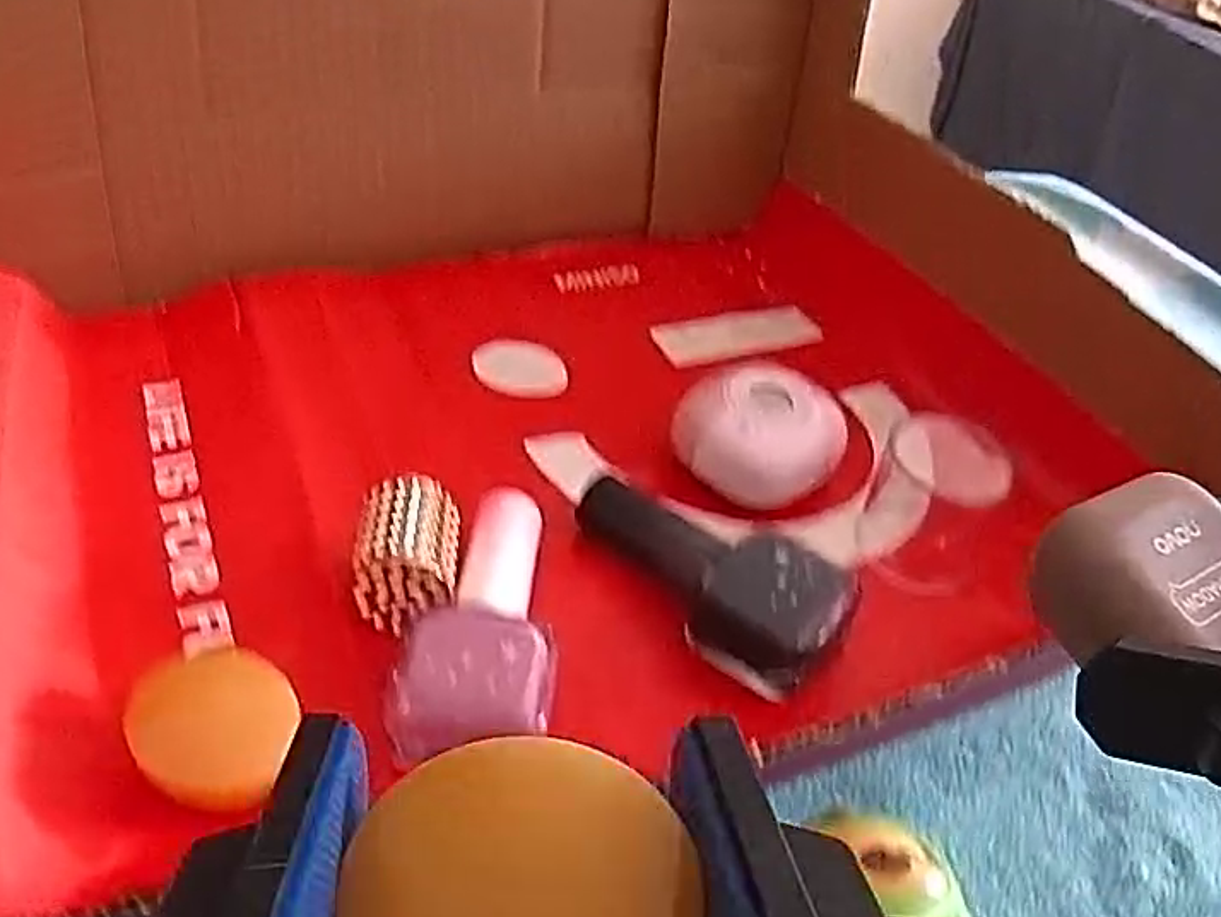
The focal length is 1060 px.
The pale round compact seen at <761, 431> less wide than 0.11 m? yes
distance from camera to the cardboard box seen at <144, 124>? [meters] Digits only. 0.331
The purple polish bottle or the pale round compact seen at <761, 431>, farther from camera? pale round compact
